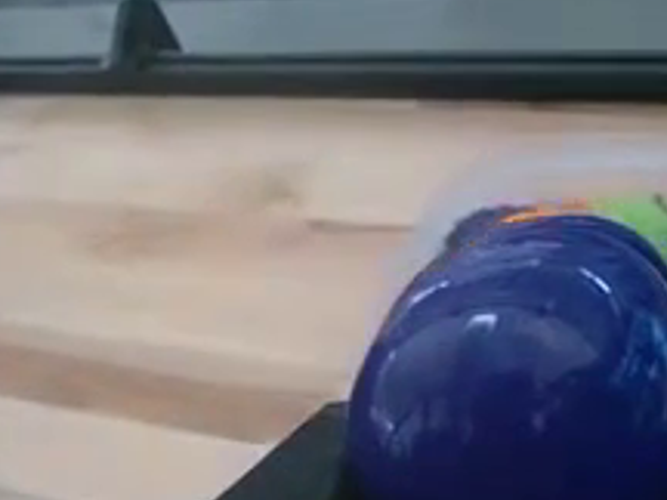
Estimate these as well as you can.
Input: Who's closer to the camera, pixel (75, 217) or the glossy purple eggplant at (529, 486)? Reply in plain English.
Output: Of pixel (75, 217) and the glossy purple eggplant at (529, 486), the lower depth value goes to the glossy purple eggplant at (529, 486).
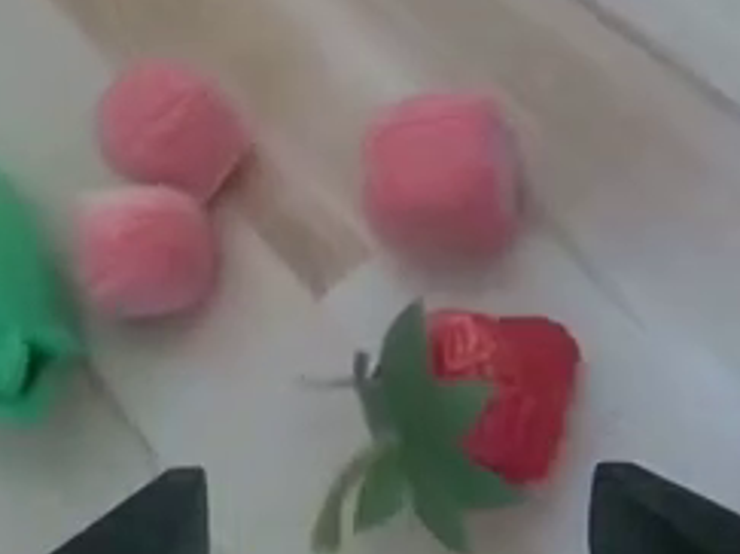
Input: Who's closer to the camera, pixel (628, 525) or pixel (458, 117)? Reply in plain English.
Output: Of pixel (628, 525) and pixel (458, 117), the lower depth value goes to pixel (628, 525).
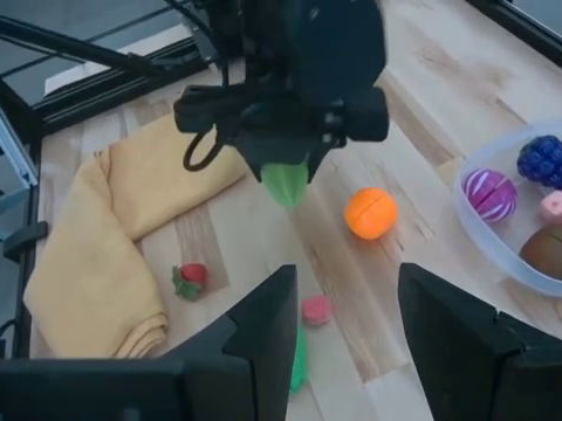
Input: Who's closer to the camera, pixel (541, 230) or the strawberry at (190, 278)? Reply in plain English.
Output: Of pixel (541, 230) and the strawberry at (190, 278), the lower depth value goes to pixel (541, 230).
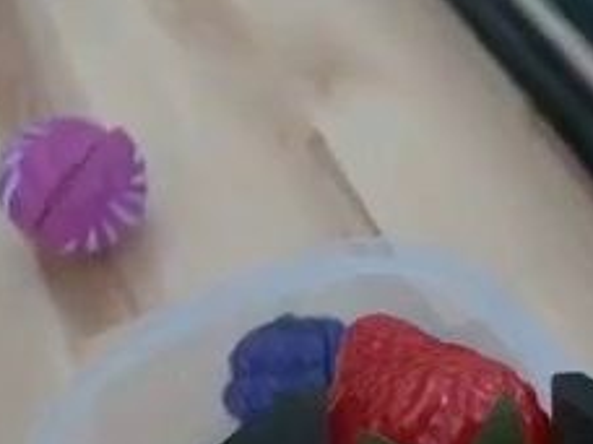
Input: Who's closer to the camera, pixel (521, 333) or pixel (573, 427)? Reply in plain English.
Output: Of pixel (521, 333) and pixel (573, 427), the lower depth value goes to pixel (573, 427).
